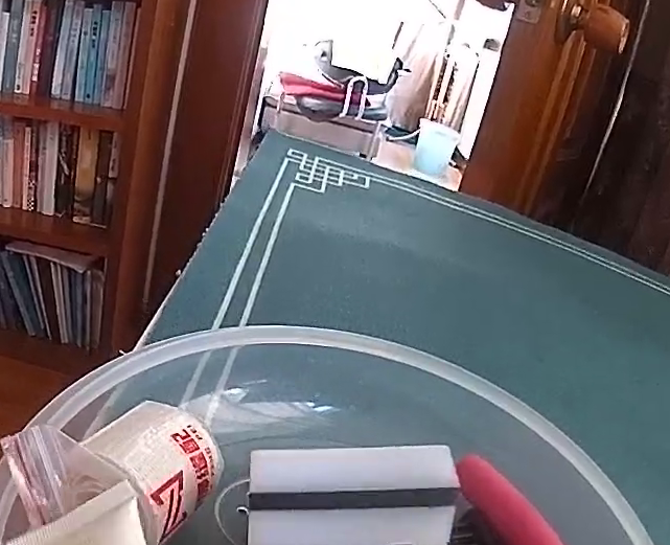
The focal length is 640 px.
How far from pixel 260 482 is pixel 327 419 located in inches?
3.60

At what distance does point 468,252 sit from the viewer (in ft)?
1.566

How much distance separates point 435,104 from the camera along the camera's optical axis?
3.923m

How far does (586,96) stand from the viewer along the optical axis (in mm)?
916

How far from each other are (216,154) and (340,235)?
3.117ft

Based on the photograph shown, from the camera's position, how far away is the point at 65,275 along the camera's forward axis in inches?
49.39

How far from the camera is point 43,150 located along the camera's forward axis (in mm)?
1162

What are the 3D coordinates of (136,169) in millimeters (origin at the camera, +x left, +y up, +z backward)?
(358, 197, -1142)

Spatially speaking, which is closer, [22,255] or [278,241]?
[278,241]

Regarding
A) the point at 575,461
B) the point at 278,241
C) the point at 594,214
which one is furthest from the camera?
the point at 594,214

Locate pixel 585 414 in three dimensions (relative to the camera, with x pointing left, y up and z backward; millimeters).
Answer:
(-142, -72, -334)

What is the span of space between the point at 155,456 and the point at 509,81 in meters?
0.588

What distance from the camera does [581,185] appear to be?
3.596ft

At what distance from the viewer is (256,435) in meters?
0.233

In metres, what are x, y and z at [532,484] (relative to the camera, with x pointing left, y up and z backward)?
(-0.080, -0.079, -0.234)

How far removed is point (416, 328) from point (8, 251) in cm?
114.3

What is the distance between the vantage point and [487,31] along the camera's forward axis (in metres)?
3.773

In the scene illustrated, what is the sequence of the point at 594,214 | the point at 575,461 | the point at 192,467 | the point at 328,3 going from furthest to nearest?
the point at 328,3 → the point at 594,214 → the point at 575,461 → the point at 192,467

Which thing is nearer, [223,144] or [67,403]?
[67,403]

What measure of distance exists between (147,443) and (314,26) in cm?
349.2

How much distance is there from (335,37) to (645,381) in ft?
10.049

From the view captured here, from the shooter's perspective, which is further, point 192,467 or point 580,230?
point 580,230

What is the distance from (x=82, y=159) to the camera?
3.843 ft
